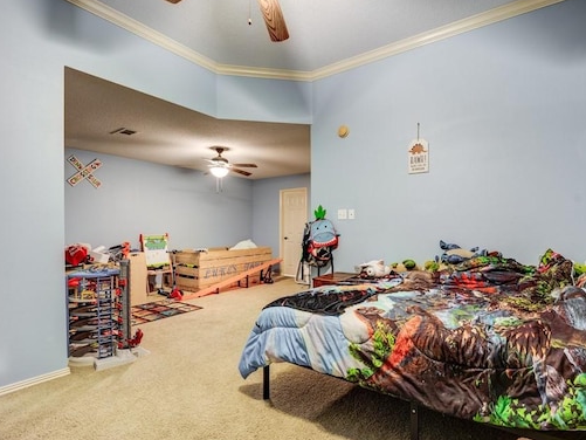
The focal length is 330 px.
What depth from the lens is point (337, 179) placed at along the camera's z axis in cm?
373

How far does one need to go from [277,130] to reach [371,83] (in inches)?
51.0

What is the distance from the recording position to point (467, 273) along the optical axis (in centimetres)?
229

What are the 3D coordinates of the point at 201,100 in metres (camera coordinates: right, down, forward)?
(-0.96, -1.28, 3.65)

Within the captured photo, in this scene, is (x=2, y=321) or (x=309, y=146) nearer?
(x=2, y=321)

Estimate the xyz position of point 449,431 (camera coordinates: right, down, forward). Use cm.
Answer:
(81, 109, 159)

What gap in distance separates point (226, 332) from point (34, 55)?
2690 mm

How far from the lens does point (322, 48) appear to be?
11.0 ft

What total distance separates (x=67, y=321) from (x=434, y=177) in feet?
10.7

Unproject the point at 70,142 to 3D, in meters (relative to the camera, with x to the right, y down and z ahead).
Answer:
(-3.07, -1.08, 4.92)

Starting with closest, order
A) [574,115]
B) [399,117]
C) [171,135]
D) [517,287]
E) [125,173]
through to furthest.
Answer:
[517,287], [574,115], [399,117], [171,135], [125,173]

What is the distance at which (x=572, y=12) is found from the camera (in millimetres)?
2396

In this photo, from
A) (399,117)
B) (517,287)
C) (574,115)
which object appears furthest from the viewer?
(399,117)

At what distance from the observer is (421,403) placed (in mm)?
1337

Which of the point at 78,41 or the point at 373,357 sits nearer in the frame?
the point at 373,357

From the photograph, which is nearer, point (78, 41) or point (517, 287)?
point (517, 287)

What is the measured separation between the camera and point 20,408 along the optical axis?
203cm

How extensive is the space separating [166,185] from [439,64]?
199 inches

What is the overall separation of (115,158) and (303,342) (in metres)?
5.20

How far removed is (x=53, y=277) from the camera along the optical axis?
2.50 metres

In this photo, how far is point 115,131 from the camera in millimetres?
4380

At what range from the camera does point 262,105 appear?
12.7 ft

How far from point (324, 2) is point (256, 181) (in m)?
5.40
